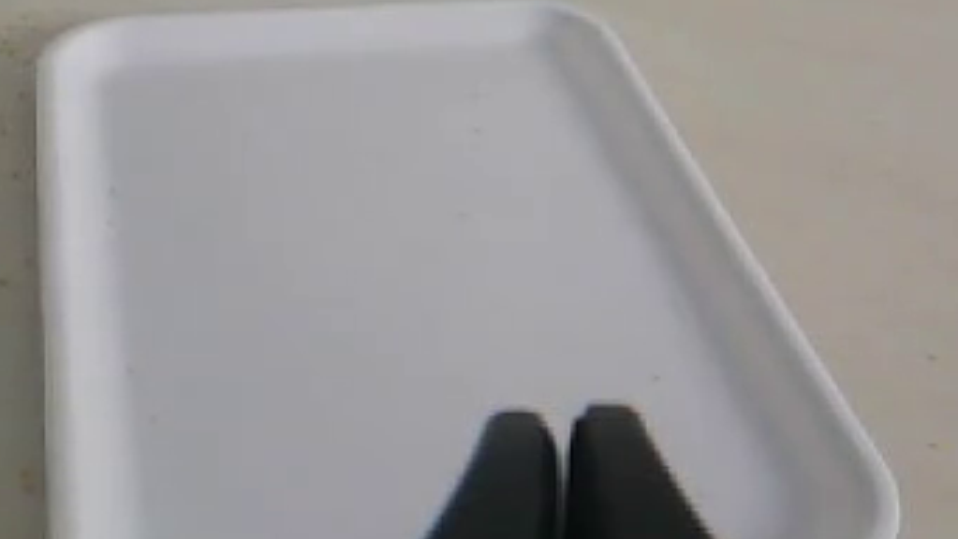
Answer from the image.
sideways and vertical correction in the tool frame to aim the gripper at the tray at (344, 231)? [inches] The gripper should go 2.6 inches to the left and 3.9 inches down.
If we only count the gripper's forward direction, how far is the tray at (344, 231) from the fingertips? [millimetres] About 277 millimetres, forward only.
